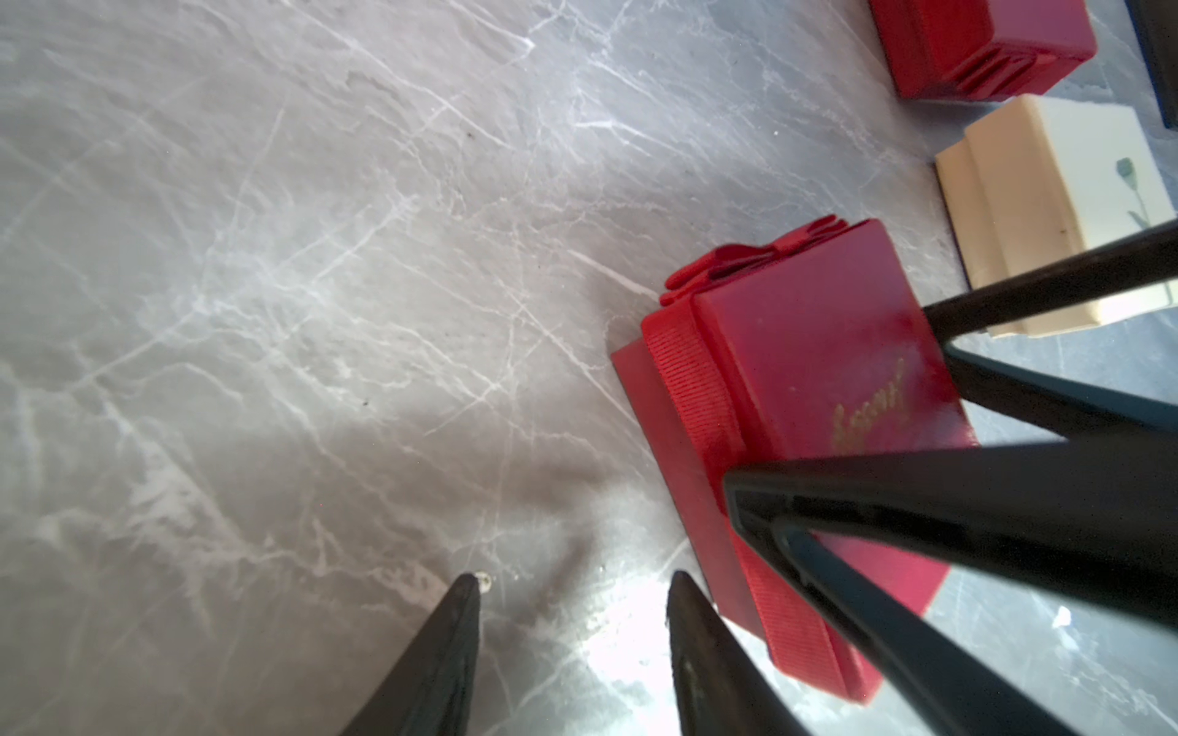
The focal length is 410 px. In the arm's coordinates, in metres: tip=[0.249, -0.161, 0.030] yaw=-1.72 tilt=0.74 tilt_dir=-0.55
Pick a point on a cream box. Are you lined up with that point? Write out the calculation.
Cream box: at (1046, 210)
Going straight down, the gripper lands at: (554, 572)
Gap right in the picture: about 0.186 m
Gap up in the picture: about 0.115 m
Picture right, in the arm's axes = (cos(yaw), sin(yaw)) = (cos(-1.72), sin(-1.72)) = (-0.149, -0.989)
Picture up, in the arm's axes = (-sin(yaw), cos(yaw)) = (0.989, -0.149)
Move = gap right * picture right + gap up * picture up = 0.186 * (-0.149, -0.989) + 0.115 * (0.989, -0.149) = (0.086, -0.201) m
Goal = tip + move = (0.249, -0.161) + (0.086, -0.201) = (0.335, -0.362) m
Length of the move = sqrt(0.086^2 + (-0.201)^2) = 0.219 m
Lined up (within 0.02 m)? 0.219 >= 0.02, so no
